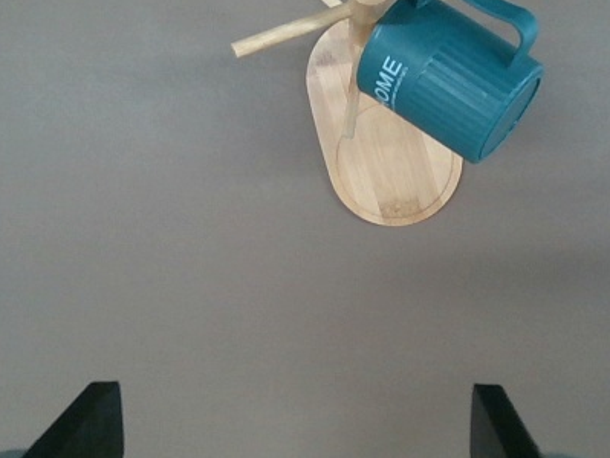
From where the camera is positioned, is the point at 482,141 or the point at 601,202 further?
the point at 601,202

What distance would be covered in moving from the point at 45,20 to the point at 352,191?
364 mm

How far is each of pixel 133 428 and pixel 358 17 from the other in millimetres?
533

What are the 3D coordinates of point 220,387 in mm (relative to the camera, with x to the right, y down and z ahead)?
(-92, 174, 669)

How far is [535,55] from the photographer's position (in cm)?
58.5

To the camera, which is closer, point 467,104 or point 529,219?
point 467,104

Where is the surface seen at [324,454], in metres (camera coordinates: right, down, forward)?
(0.023, 0.251, 0.675)

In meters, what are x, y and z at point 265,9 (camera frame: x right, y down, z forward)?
(-0.040, -0.224, 0.595)

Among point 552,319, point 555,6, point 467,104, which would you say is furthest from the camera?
point 552,319

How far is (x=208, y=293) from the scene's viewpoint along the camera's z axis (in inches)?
25.62

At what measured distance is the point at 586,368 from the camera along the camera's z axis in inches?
25.09

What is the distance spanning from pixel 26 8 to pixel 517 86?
514 millimetres

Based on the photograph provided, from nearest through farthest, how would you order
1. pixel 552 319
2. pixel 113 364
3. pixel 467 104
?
pixel 467 104
pixel 552 319
pixel 113 364

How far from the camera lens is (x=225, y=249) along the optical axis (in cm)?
64.1

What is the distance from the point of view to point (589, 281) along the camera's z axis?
62.1 cm

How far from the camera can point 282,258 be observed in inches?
25.15

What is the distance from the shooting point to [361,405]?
2.172 feet

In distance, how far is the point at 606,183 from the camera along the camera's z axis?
602 millimetres

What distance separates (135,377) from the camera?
2.208 feet

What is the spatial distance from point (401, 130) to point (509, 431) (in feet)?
1.628

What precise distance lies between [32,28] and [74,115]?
3.85 inches

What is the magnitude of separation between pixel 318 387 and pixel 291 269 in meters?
0.135

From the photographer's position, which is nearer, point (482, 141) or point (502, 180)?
point (482, 141)
